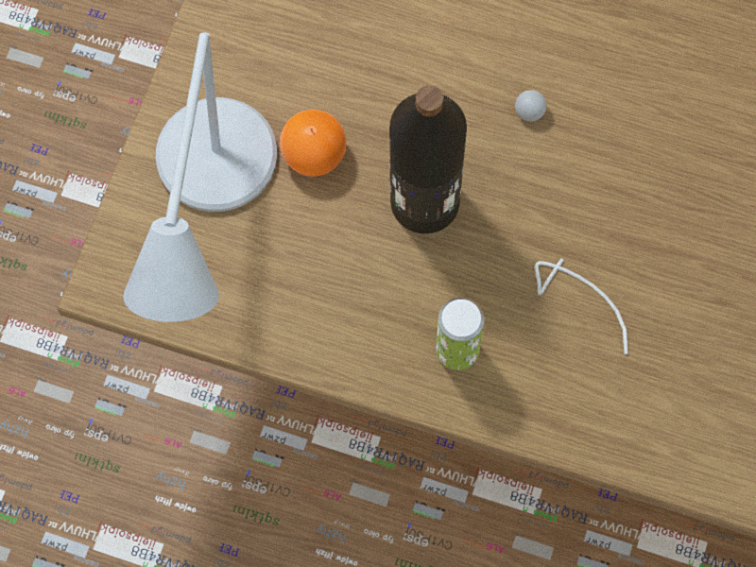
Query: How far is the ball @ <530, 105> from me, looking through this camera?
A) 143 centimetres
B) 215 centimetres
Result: B
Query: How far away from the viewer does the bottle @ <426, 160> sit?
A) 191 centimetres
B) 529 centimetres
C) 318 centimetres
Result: A
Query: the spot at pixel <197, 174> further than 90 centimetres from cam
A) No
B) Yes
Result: B
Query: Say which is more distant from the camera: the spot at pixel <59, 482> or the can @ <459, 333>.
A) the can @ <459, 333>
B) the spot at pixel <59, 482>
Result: B
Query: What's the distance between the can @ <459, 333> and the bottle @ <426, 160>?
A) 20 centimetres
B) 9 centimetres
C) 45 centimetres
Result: A
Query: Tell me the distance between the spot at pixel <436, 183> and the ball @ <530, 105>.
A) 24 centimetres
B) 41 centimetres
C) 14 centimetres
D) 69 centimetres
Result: A
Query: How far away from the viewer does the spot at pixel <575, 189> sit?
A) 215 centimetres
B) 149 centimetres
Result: A
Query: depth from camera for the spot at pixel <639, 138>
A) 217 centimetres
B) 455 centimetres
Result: A
